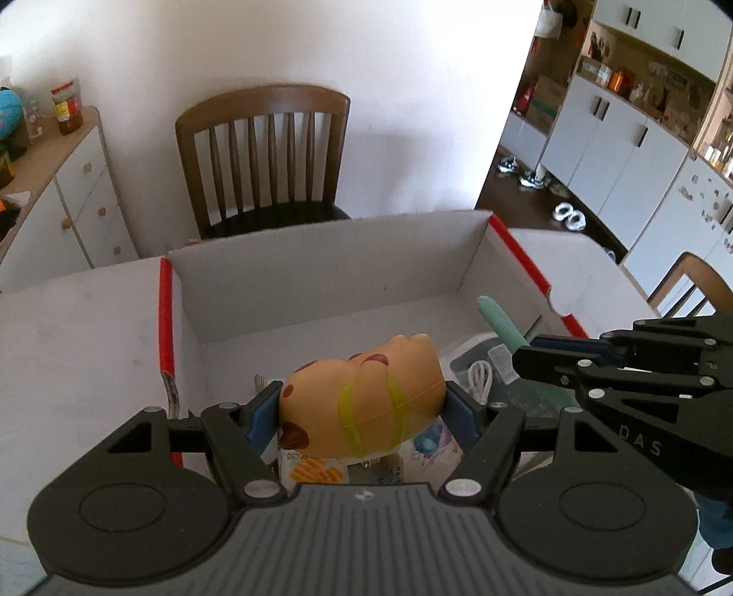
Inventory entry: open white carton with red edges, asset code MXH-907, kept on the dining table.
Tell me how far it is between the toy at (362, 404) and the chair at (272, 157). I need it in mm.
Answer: I get 912 millimeters.
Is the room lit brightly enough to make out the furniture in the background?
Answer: Yes, it's clearly lit
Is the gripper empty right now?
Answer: No, it is holding a soft-looking orange object.
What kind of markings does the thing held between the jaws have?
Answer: Yellow-green stripes and reddish-brown spots
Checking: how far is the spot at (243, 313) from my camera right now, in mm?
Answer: Approximately 278 millimeters.
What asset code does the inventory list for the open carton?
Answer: The carton's asset code is MXH-907.
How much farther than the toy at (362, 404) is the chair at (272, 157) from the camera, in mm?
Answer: About 753 millimeters.
